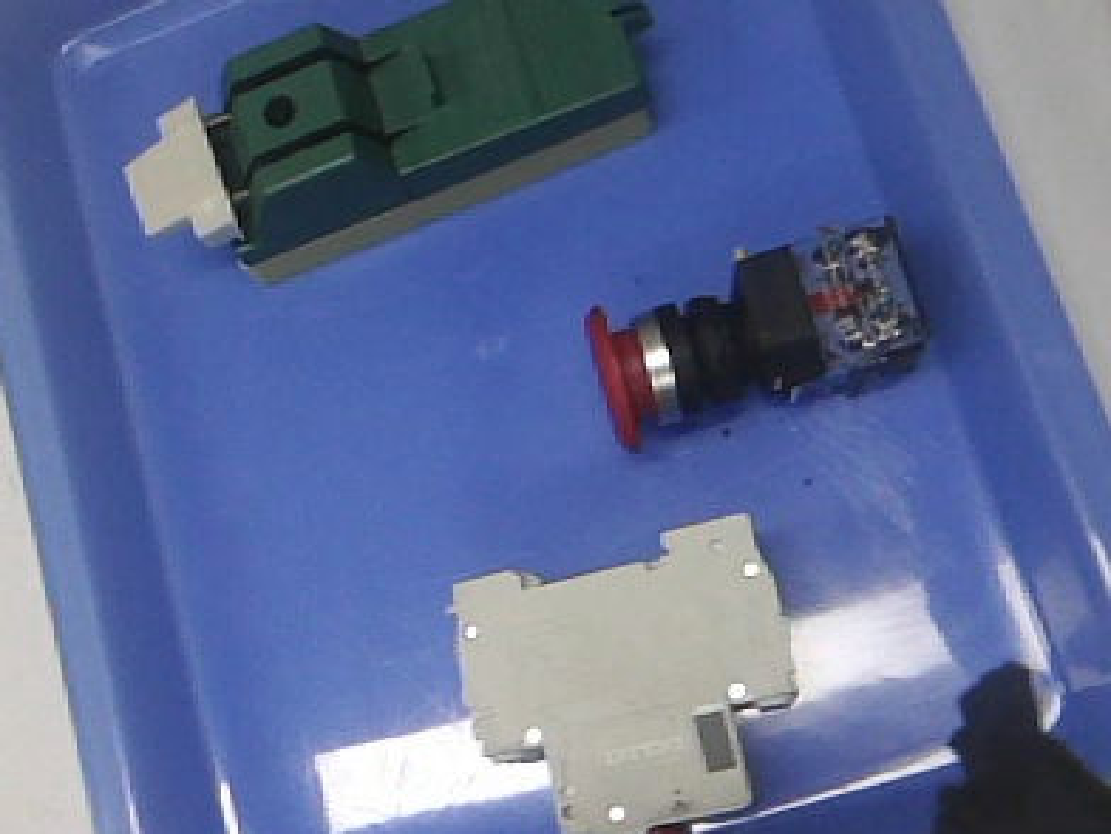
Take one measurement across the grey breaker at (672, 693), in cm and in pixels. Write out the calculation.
Real size ≈ 7.4 cm
Edges: (478, 741), (792, 664)
Size in the image = sqrt((792 - 478)^2 + (741 - 664)^2) = 323 px
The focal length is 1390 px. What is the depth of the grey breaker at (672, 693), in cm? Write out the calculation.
Distance = focal length * real size / size in the image = 1390 * 7.4 / 323 = 31.8 cm
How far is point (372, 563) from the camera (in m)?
0.379
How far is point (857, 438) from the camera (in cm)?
35.3
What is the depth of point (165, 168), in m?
0.370
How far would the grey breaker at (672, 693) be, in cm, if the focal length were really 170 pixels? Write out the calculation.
Distance = focal length * real size / size in the image = 170 * 7.4 / 323 = 3.9 cm
